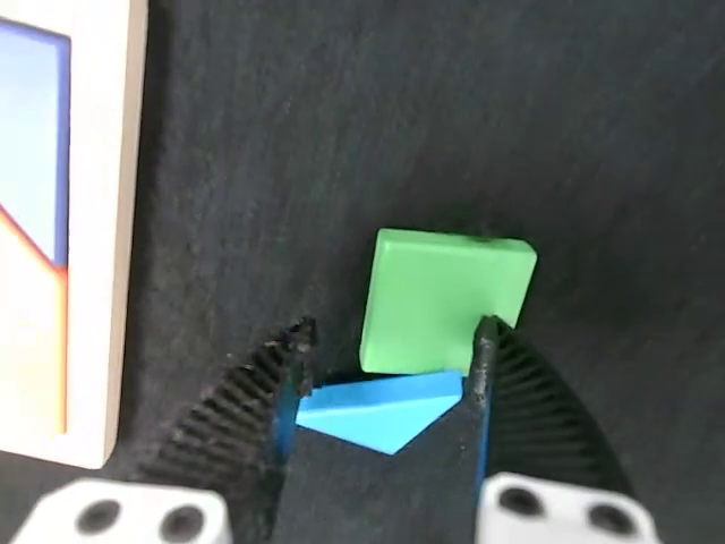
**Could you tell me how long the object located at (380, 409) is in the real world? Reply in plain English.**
close to 3.8 cm

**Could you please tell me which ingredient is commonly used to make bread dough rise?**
Yeast

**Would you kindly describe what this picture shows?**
A gripper with black ribbed fingers is reaching around a blue piece, with a green block beside it and part of a light-framed board on a dark surface.

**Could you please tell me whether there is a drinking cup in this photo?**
No, there is no drinking cup in the photo.

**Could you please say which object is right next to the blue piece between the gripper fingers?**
The green block

